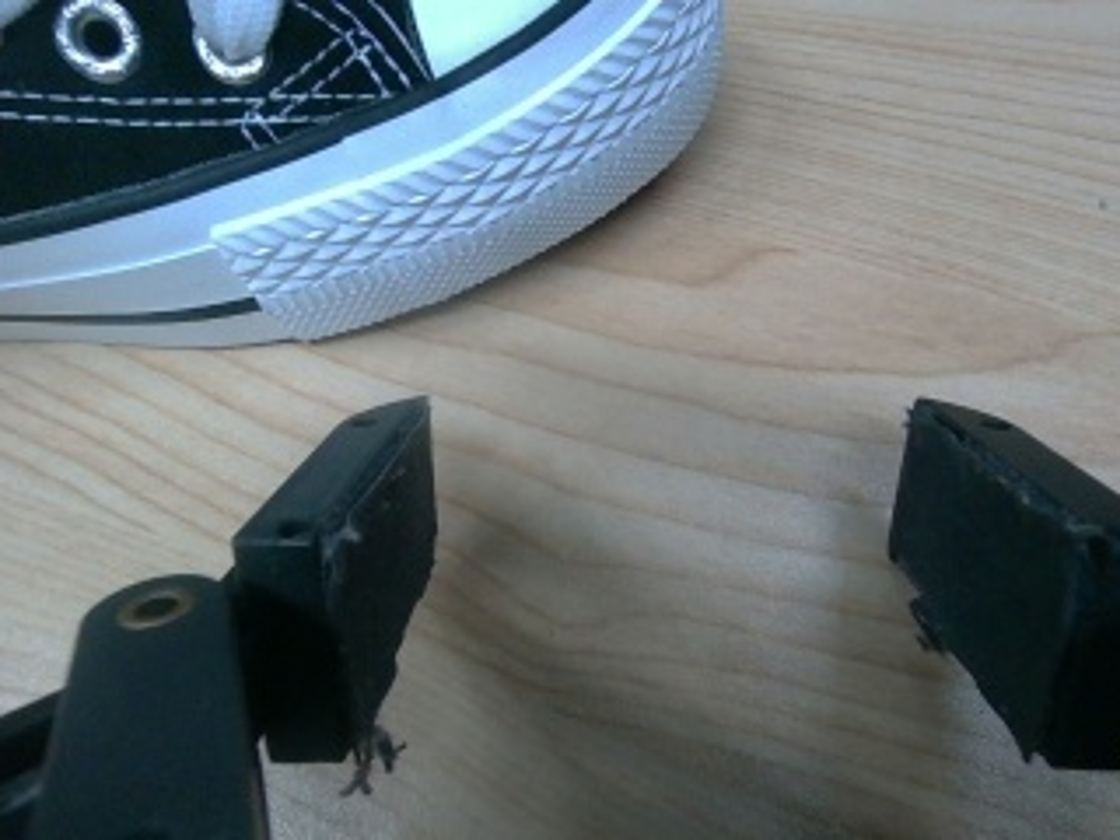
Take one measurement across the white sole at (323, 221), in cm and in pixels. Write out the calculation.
True span: about 13.2 cm
Edge pixels: (10, 338), (716, 76)
Span in pixels = sqrt((716 - 10)^2 + (338 - 76)^2) = 753 px
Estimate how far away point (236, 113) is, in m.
0.104
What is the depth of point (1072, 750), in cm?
6.6
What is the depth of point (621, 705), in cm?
9.9
